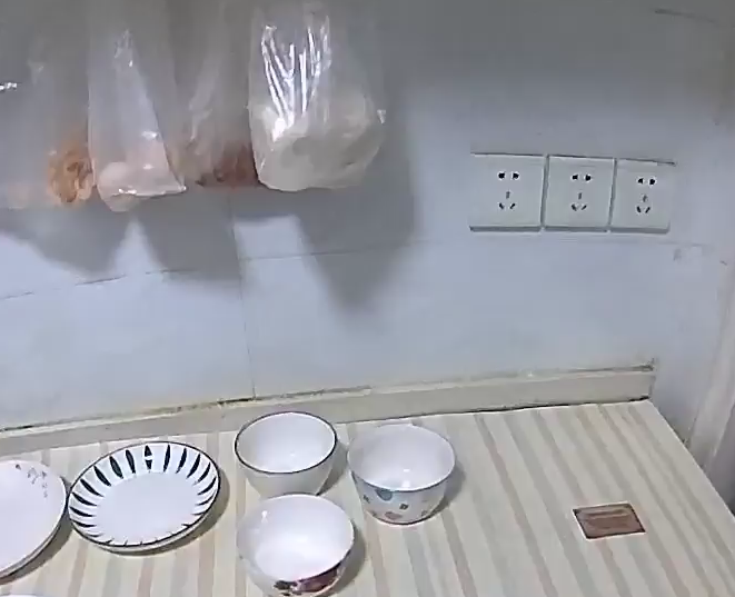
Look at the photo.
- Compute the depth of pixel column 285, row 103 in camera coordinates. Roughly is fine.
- 0.55 m.
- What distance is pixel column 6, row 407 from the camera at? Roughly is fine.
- 0.79 m.
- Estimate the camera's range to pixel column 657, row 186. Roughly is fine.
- 0.79 m.
